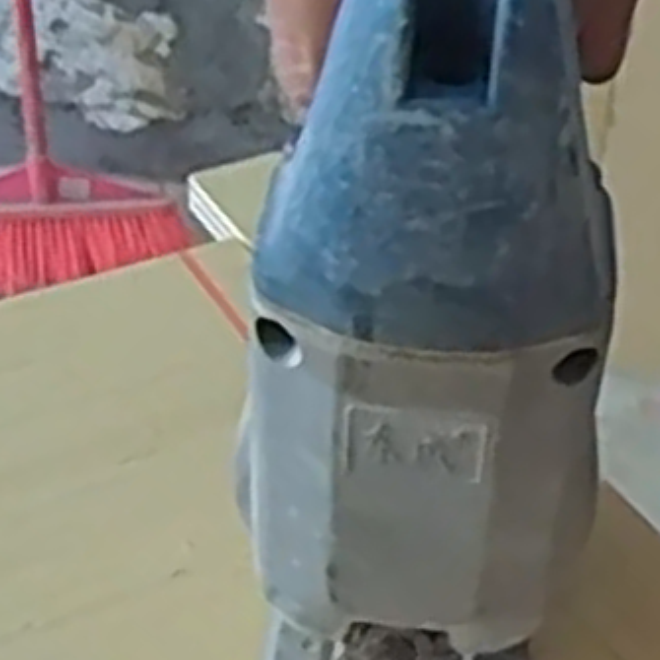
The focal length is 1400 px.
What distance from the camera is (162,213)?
167.9 cm

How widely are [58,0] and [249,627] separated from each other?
1.392 metres

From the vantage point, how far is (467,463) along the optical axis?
0.258 metres

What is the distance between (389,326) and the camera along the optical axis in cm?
24.0

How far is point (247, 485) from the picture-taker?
0.295 metres

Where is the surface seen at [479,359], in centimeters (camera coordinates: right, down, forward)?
(2.6, 0.5, 24.3)

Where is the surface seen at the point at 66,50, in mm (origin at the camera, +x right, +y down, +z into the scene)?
(-309, -325, 1686)

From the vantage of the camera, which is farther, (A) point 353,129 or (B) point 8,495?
(B) point 8,495

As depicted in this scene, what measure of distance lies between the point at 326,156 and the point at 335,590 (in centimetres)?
10.0

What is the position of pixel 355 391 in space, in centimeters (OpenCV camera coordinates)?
(0.5, 1.1, 25.1)

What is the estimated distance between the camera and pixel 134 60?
66.45 inches

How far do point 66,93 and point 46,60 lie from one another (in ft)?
0.173

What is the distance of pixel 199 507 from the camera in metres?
0.400

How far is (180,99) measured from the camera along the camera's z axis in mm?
1726

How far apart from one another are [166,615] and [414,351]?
0.156m

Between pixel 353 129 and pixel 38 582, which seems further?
pixel 38 582

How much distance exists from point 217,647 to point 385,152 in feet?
0.595

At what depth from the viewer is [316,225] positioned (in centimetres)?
23.5

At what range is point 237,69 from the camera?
1.687 meters

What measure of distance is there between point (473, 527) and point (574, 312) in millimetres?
51
